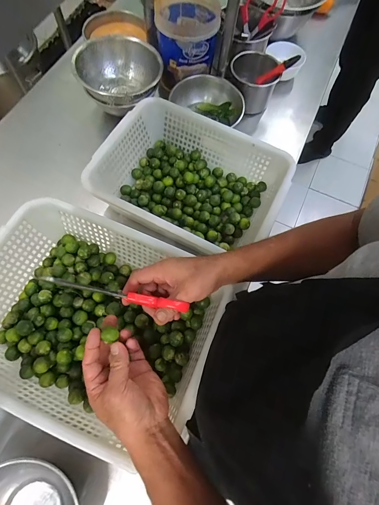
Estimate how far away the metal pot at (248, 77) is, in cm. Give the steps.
Edges: (254, 51), (254, 115)
Actual size: about 16.3 cm
Size in pixels = 115 - 51 = 64 px
Focal length: about 280 px
Distance from the camera = focal length * actual size / size in pixels = 280 * 16.3 / 64 = 71.3 cm
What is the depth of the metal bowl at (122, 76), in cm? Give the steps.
Edges: (73, 69), (163, 69)
Actual size: about 21.5 cm
Size in pixels = 163 - 73 = 90 px
Distance from the camera = focal length * actual size / size in pixels = 280 * 21.5 / 90 = 66.9 cm
